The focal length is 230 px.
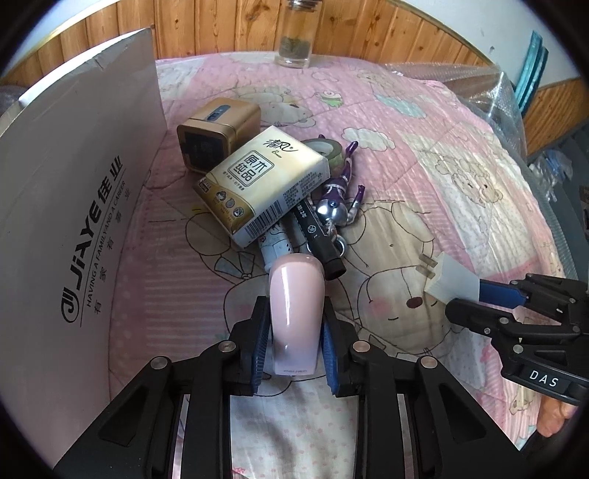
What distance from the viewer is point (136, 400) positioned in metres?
0.05

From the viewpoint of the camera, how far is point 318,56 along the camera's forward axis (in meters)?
0.39

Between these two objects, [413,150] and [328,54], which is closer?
[413,150]

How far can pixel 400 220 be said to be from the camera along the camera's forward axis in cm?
17.4

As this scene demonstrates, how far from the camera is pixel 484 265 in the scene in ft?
0.55

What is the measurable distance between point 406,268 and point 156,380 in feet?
0.54

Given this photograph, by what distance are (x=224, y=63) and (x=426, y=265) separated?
17.72 inches

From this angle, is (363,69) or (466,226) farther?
(363,69)

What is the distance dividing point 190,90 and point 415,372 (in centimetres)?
37.3

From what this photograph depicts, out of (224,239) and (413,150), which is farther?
(413,150)

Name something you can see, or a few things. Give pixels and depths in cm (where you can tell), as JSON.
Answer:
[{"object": "green tape roll", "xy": [326, 149], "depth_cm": 17.8}, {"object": "tissue pack", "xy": [267, 184], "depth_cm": 12.6}, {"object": "glass jar", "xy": [296, 37]}, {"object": "white JIAYE cardboard box", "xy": [74, 236]}, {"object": "gold tin", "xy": [219, 133], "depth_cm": 13.1}, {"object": "black marker", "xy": [318, 236], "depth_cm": 13.4}]

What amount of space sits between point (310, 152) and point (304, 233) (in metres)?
0.05

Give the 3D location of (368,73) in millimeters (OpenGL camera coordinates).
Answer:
(170, 380, -378)

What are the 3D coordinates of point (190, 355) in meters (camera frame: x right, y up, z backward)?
(-0.057, -0.063, -0.107)

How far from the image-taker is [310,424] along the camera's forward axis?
0.315ft

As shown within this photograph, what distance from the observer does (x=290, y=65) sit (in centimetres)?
32.7

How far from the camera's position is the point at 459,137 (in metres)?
0.30

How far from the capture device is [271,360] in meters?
0.11
